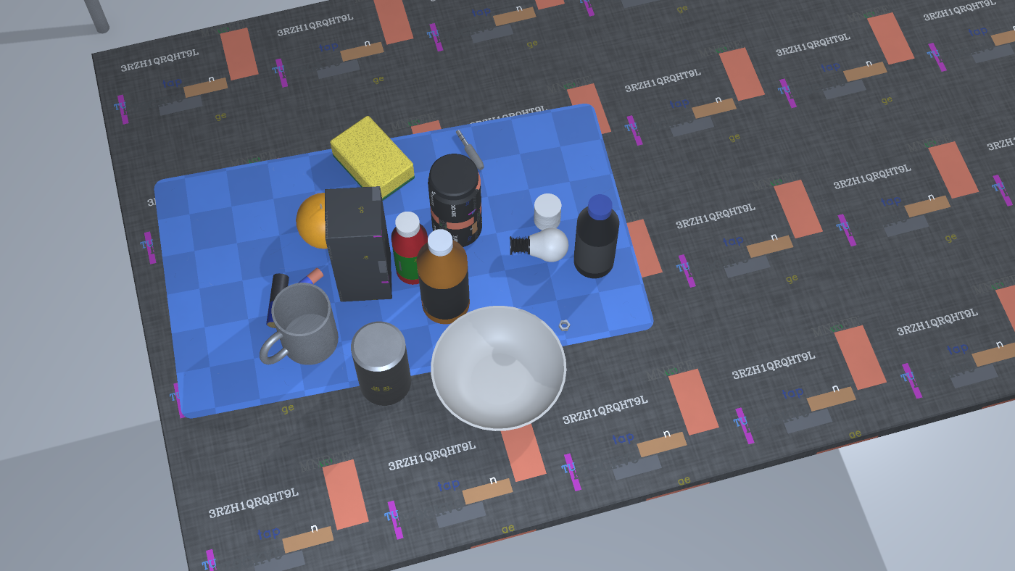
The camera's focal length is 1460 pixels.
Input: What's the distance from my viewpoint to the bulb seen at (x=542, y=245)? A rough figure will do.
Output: 1.9 m
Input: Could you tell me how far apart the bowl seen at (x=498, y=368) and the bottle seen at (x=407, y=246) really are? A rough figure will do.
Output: 0.2 m
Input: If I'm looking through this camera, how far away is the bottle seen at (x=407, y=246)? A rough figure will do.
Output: 1.8 m
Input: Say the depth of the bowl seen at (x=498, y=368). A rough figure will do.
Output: 1.9 m
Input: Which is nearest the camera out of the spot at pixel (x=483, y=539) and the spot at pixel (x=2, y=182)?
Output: the spot at pixel (x=483, y=539)
